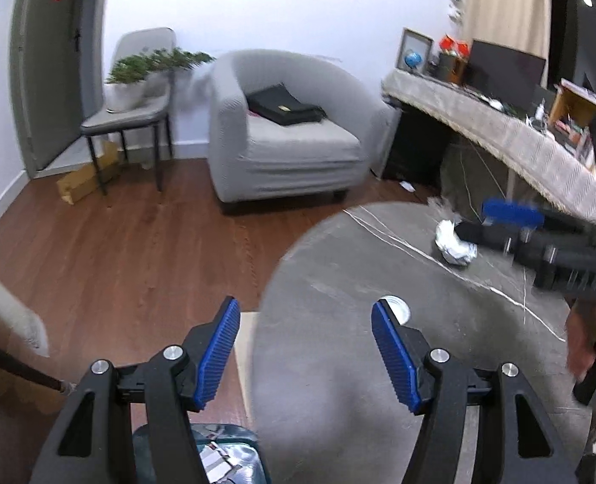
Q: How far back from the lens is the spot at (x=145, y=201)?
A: 110.5 cm
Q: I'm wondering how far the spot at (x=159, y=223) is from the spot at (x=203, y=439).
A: 85.4 cm
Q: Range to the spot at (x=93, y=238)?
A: 88.0 cm
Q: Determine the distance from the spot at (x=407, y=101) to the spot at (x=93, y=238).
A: 173.4 cm
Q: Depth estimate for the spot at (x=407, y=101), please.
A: 123.4 cm
